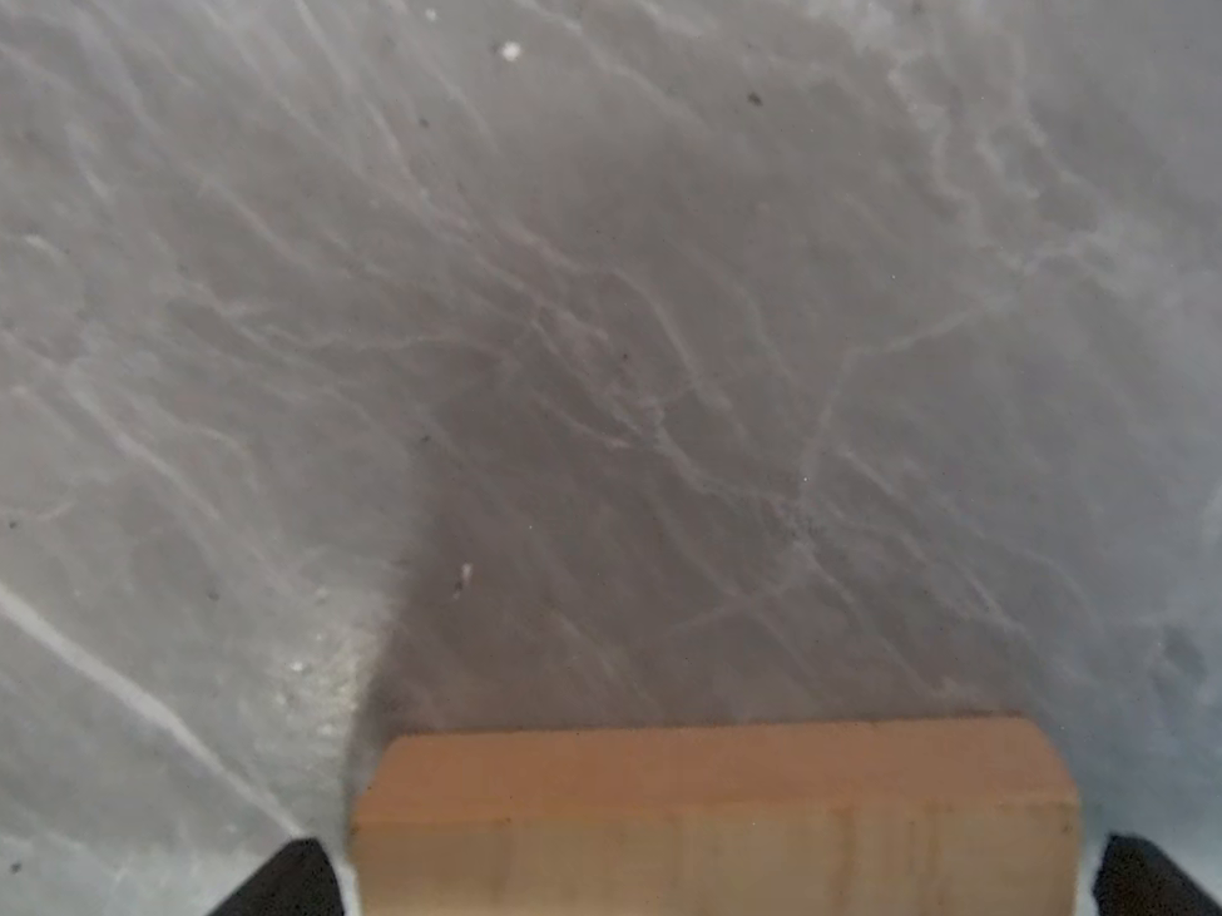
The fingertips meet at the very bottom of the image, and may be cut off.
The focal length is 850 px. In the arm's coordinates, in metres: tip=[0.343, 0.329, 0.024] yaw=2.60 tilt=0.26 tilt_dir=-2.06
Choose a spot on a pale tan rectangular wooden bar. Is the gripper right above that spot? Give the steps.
Pale tan rectangular wooden bar: at (711, 910)
Going straight down, the gripper lands at: (706, 884)
Offset right in the picture ~ 0.001 m
Offset up in the picture ~ 0.003 m
Picture right, in the arm's axes = (cos(yaw), sin(yaw)) = (cos(2.60), sin(2.60)) = (-0.857, 0.516)
Picture up, in the arm's axes = (-sin(yaw), cos(yaw)) = (-0.516, -0.857)
Move = offset right * picture right + offset up * picture up = 0.001 * (-0.857, 0.516) + 0.003 * (-0.516, -0.857) = (-0.002, -0.002) m
New position = tip + move = (0.343, 0.329) + (-0.002, -0.002) = (0.341, 0.327) m
Distance to move = sqrt((-0.002)**2 + (-0.002)**2) = 0.003 m
Lined up (within 0.02 m)? 0.003 < 0.02, so yes
